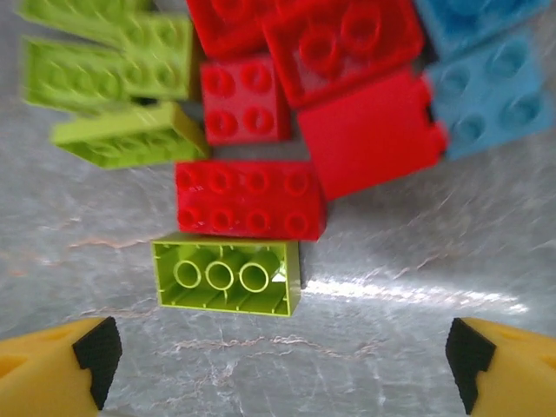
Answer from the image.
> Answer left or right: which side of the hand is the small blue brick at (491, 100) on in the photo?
right
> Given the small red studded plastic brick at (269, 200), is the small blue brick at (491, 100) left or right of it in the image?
right
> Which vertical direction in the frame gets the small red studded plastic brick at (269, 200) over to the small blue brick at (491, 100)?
up
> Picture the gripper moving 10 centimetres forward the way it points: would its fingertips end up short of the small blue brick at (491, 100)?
no
